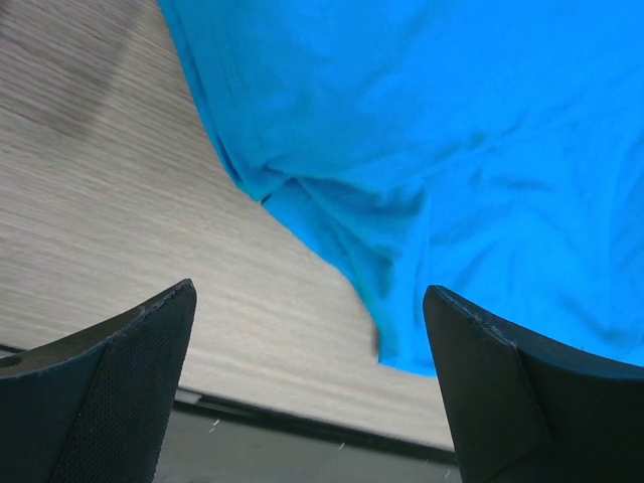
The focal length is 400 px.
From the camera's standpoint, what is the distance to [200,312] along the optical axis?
24.9 cm

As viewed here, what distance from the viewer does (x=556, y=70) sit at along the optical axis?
0.249 meters

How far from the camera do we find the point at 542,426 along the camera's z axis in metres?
0.075

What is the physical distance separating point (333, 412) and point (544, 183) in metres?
0.229

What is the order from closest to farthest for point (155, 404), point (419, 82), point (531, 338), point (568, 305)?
point (531, 338)
point (155, 404)
point (419, 82)
point (568, 305)

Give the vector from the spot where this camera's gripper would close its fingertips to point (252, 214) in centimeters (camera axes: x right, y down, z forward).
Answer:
(-3.9, -3.5, 8.6)

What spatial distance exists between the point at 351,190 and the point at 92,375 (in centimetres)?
17.0

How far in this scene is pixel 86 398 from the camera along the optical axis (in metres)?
0.079

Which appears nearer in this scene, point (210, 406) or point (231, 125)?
point (231, 125)

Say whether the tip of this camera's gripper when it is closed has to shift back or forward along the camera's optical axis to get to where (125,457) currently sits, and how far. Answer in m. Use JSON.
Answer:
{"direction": "back", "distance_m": 0.054}

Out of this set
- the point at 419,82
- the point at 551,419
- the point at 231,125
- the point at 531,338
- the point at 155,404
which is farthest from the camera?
the point at 419,82

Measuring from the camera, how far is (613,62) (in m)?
0.257

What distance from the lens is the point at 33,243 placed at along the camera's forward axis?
8.31 inches

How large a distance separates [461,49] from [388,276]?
0.140 meters

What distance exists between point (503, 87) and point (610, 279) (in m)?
0.198

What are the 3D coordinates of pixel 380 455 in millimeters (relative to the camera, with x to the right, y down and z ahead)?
(49, 181, 335)

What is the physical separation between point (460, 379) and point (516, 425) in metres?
0.032

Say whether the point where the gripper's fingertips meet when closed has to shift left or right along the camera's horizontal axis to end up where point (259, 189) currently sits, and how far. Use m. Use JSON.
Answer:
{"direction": "left", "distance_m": 0.031}

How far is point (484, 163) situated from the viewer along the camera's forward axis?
0.840 feet

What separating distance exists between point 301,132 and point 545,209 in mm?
187

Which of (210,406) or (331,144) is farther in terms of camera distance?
(210,406)

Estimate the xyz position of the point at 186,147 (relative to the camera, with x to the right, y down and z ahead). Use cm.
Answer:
(-7.4, -5.2, 21.4)

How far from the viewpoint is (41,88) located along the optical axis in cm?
18.8

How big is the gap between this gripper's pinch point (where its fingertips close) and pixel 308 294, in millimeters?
116

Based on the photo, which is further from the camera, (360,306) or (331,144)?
(360,306)

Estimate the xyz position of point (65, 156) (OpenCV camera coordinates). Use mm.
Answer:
(-132, -45, 201)

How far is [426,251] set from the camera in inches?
10.15
